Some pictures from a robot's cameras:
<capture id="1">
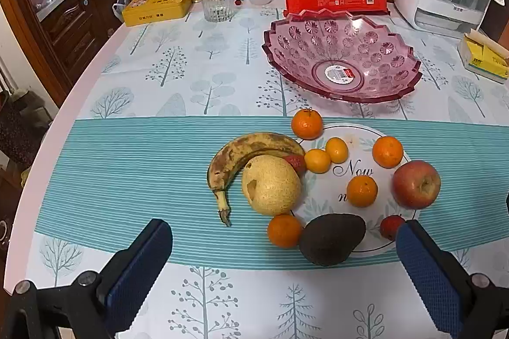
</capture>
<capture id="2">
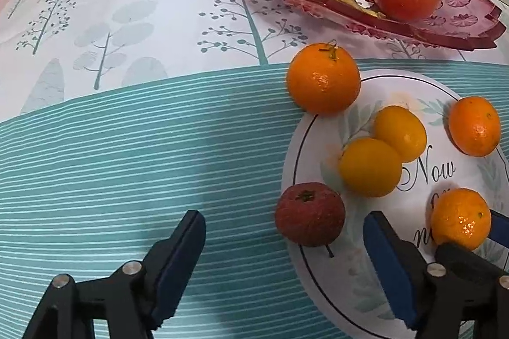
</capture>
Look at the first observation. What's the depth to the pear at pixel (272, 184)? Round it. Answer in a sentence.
Seen from the camera, the pear at pixel (272, 184) lies at a depth of 11 inches.
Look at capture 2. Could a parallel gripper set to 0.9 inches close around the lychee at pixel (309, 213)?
no
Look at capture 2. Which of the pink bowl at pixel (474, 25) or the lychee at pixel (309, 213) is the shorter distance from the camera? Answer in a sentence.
When the pink bowl at pixel (474, 25) and the lychee at pixel (309, 213) are compared by distance to the camera, the closer is the lychee.
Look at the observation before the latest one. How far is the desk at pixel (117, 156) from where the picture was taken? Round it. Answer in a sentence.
The camera's distance to the desk at pixel (117, 156) comes out to 15 inches.
